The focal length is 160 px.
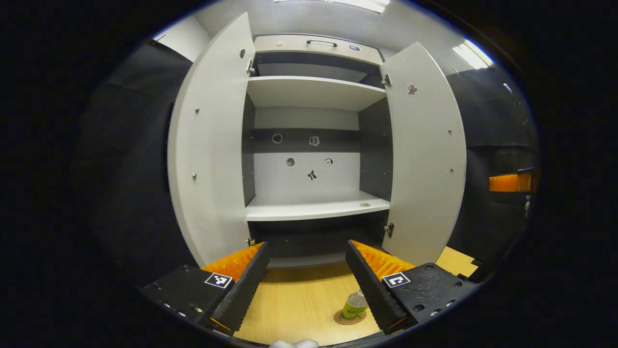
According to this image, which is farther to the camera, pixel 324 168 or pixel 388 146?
pixel 324 168

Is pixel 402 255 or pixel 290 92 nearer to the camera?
pixel 402 255

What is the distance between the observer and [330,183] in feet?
2.251

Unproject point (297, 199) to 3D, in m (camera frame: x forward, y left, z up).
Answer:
(0.575, 0.054, -0.094)

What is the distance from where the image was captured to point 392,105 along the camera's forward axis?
1.334 ft

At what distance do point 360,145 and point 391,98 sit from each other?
31.3cm

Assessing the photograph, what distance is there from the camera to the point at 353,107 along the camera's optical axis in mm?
596

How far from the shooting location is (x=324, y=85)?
403 mm

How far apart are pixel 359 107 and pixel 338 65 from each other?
0.745 feet

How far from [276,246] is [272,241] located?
0.132ft

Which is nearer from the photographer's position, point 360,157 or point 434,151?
point 434,151

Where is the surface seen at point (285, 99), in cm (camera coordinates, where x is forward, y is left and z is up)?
(51.4, 10.0, 32.8)

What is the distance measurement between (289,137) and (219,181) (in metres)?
0.435

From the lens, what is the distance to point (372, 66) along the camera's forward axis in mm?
418

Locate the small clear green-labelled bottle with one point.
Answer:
(356,305)

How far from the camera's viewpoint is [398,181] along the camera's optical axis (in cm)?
42.8

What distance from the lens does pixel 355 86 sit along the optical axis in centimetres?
39.9

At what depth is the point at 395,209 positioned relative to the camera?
1.423 feet
